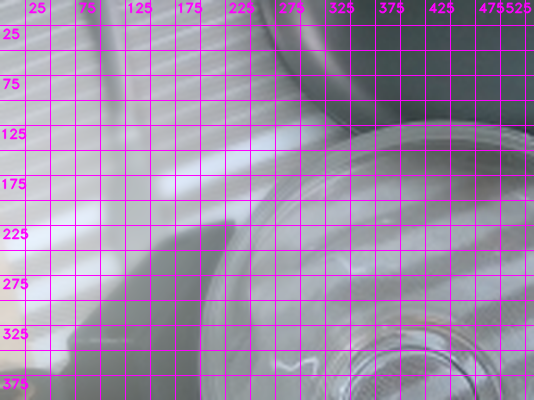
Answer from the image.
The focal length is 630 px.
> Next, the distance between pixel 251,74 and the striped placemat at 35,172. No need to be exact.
10 centimetres
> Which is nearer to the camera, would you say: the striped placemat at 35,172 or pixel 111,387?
pixel 111,387
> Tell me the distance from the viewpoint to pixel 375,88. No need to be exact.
25 centimetres
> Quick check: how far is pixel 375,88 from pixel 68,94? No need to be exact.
13 centimetres
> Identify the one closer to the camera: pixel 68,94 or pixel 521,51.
pixel 521,51
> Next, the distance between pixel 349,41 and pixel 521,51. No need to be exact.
7 centimetres
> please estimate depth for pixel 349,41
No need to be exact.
26 centimetres
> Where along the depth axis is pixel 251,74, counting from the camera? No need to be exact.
28 centimetres
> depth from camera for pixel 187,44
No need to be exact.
29 centimetres
